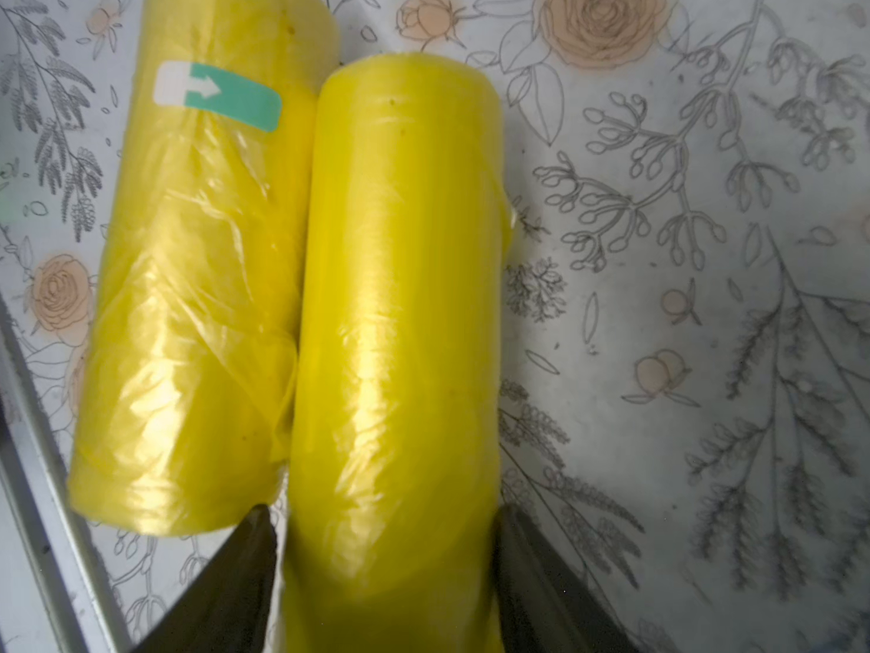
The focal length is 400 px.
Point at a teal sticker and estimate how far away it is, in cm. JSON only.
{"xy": [222, 97], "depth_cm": 9.2}
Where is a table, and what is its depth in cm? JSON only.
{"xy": [743, 129], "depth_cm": 11.5}
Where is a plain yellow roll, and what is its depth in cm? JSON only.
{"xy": [399, 313], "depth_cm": 8.1}
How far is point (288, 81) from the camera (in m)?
0.099
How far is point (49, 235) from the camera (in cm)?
15.4
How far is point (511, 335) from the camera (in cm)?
12.0
